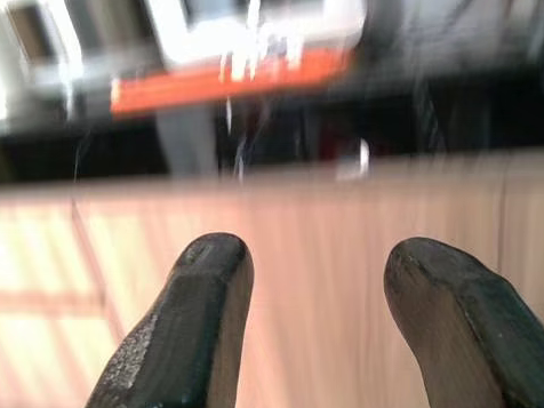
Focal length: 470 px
Q: Estimate the distance that separates the surface at x=414, y=247 and the surface at x=441, y=222. Use inches.
A: 15.4
Q: What's the difference between how far the surface at x=404, y=262 is and how far the surface at x=194, y=313 is from the camera, in inches?
A: 1.1
Q: How distant is the surface at x=72, y=306 from the surface at x=375, y=247, in inches?
A: 18.7
Q: Give the depth of the surface at x=72, y=306 relative to the camera. Use inches.
A: 27.8
